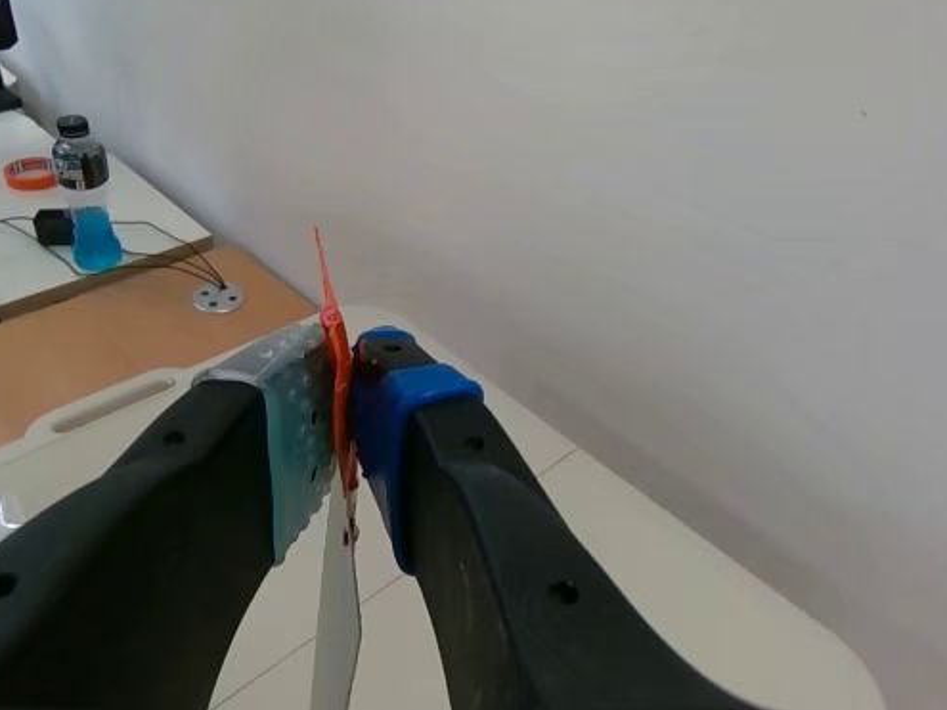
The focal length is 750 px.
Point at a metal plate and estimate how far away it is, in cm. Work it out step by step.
Position in the image: (213, 299)
Endpoints: (194, 298), (243, 298)
Size in pixels = 243 − 194 = 49 px
Physical size ≈ 7.1 cm
Distance = focal length × physical size ÷ size in pixels = 750 × 7.1 ÷ 49 = 108.7 cm
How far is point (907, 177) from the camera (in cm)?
48.9
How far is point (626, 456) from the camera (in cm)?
76.6
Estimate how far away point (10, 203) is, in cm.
120.9
